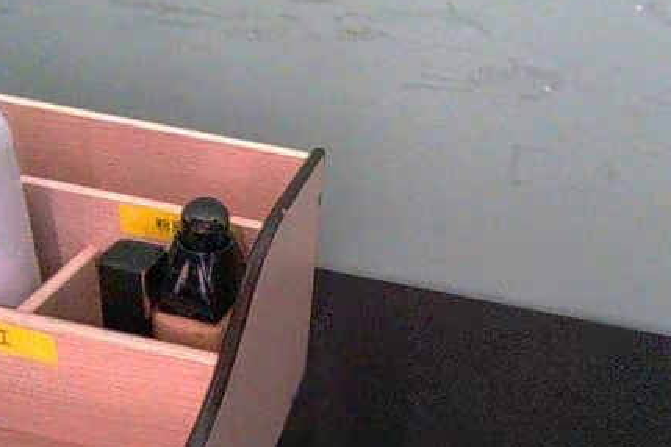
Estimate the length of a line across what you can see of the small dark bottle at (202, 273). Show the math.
Physical size ≈ 4.2 cm
Edges: (192, 317), (220, 204)
Apparent size = sqrt((220 - 192)^2 + (317 - 204)^2) = 116 px
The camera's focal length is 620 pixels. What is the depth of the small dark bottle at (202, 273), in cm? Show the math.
Depth = focal length * physical size / apparent size = 620 * 4.2 / 116 = 22.4 cm
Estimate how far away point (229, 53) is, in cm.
38.6
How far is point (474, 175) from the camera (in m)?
0.41
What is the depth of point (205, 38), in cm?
38.2
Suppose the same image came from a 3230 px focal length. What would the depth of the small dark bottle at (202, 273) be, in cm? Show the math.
Depth = focal length * physical size / apparent size = 3230 * 4.2 / 116 = 116.9 cm
